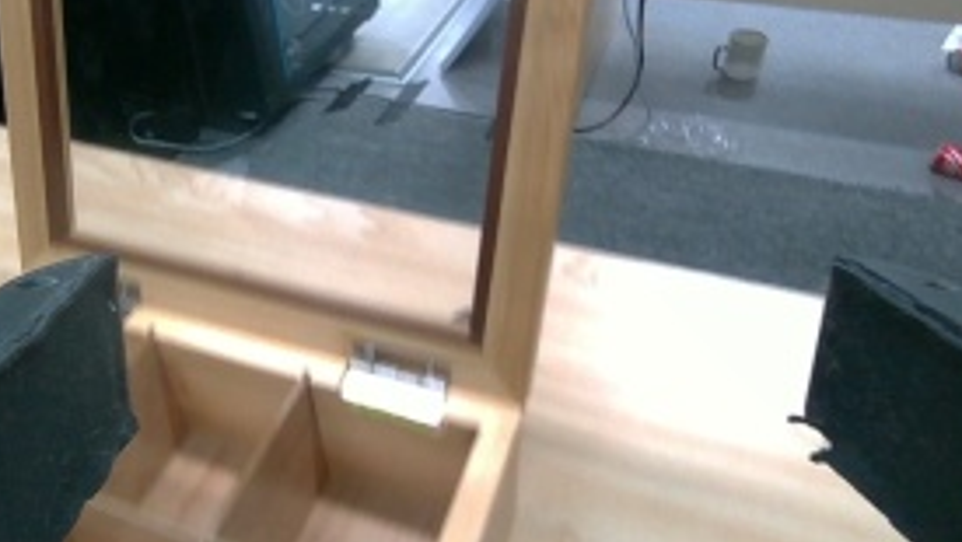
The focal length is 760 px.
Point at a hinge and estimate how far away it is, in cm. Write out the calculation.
Position in the image: (393, 386)
Endpoints: (348, 370), (445, 398)
Apparent size = √((445 - 348)² + (398 - 370)²) = 101 px
Real size ≈ 3.8 cm
Depth = focal length × real size / apparent size = 760 × 3.8 / 101 = 28.6 cm
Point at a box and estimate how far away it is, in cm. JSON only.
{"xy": [299, 515], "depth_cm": 30.5}
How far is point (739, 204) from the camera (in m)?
1.447
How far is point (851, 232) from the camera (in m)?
1.365
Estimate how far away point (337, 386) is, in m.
0.285
